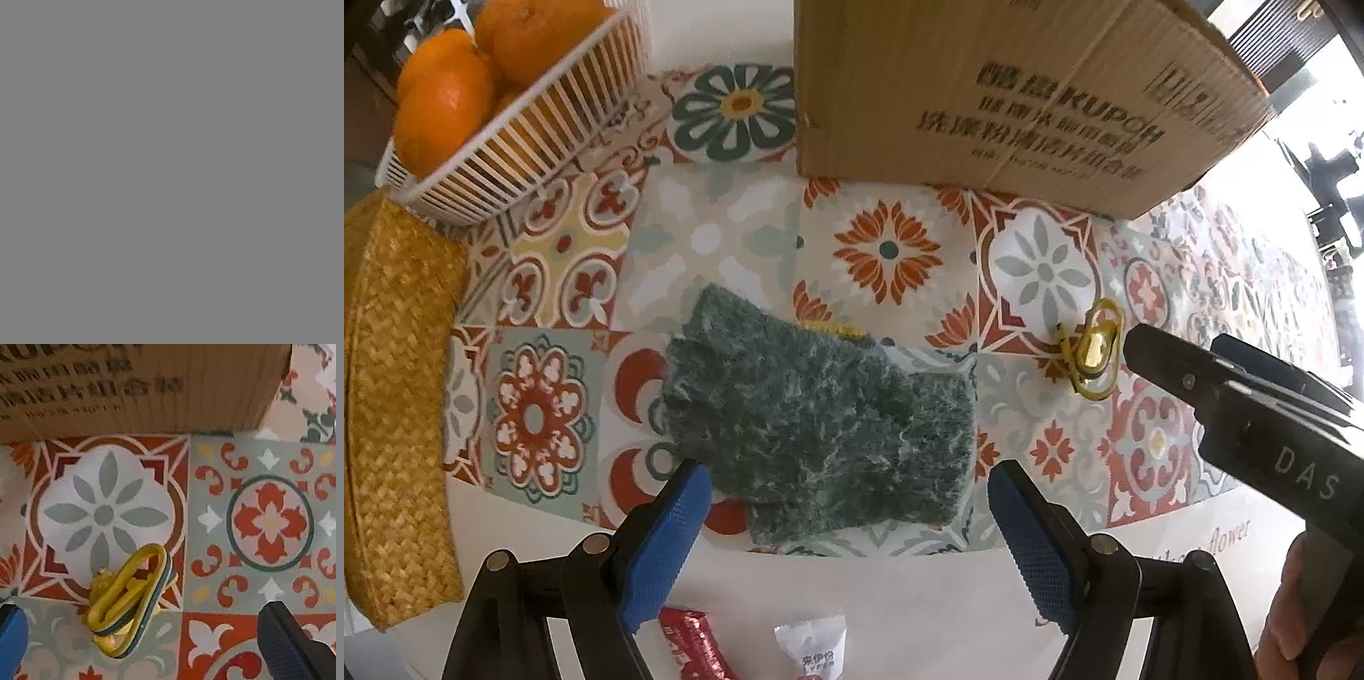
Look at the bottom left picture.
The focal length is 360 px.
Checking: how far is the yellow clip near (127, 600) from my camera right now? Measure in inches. 6.5 inches.
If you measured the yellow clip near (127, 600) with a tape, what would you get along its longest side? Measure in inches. 2.3 inches.
